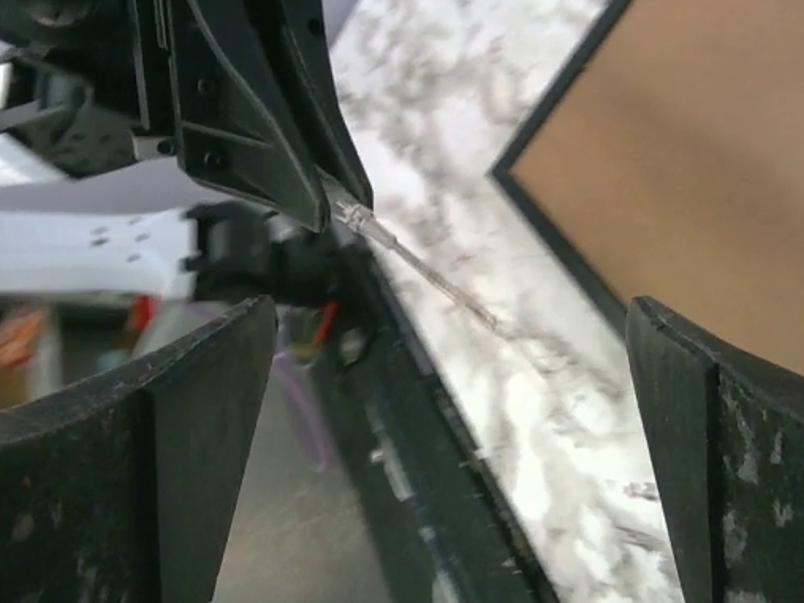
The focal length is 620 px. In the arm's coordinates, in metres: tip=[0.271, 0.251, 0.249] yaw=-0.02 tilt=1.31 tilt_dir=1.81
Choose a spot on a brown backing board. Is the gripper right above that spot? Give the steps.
Brown backing board: pixel (754, 160)
Going straight down, the gripper lands at: (788, 373)
Error right in the image ≈ 0.002 m
Error up in the image ≈ 0.113 m
Image right, in the arm's axes = (cos(yaw), sin(yaw)) = (cos(-0.02), sin(-0.02)) = (1.000, -0.020)
Image up, in the arm's axes = (-sin(yaw), cos(yaw)) = (0.020, 1.000)
Move = error right × image right + error up × image up = 0.002 × (1.000, -0.020) + 0.113 × (0.020, 1.000) = (0.004, 0.113) m
Target = tip + move = (0.271, 0.251) + (0.004, 0.113) = (0.275, 0.364) m
Length of the move = √(0.004² + 0.113²) = 0.113 m
Lined up (within 0.02 m)? 0.113 ≥ 0.02, so no
